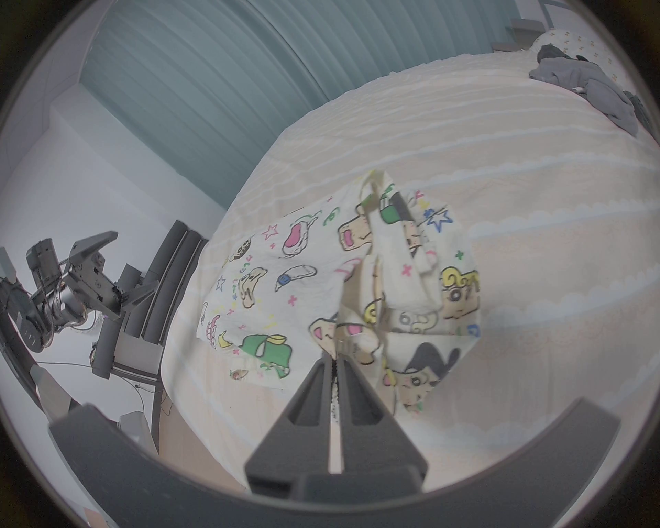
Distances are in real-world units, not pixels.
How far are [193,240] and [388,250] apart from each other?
2.140 meters

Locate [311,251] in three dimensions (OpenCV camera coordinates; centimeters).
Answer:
(-1.6, -1.2, 15.9)

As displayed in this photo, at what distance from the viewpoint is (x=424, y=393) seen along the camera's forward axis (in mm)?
80

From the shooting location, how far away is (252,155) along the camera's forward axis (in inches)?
55.27

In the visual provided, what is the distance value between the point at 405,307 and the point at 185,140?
7.055 feet

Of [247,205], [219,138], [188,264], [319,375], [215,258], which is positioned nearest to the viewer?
[319,375]

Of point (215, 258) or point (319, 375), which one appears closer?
point (319, 375)

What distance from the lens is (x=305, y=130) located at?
661mm

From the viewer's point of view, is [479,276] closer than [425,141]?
Yes

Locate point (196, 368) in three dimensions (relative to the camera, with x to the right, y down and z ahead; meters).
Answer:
(-0.227, 0.177, 0.233)

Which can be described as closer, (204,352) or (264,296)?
(264,296)

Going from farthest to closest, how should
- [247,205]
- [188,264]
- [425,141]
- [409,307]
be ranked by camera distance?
[188,264], [247,205], [425,141], [409,307]

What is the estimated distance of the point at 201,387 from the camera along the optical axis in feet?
0.662

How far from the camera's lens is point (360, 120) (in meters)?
0.389

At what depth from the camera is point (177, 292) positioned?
139.7 centimetres

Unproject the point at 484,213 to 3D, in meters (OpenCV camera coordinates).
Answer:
(0.141, -0.046, 0.126)

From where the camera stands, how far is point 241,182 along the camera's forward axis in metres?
1.664

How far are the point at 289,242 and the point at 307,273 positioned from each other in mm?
65

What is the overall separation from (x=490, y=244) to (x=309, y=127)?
80.1 cm

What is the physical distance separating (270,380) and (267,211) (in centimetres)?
33.5

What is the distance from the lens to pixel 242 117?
1.089 m

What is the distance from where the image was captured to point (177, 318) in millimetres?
409

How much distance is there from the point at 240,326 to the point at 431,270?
160 mm
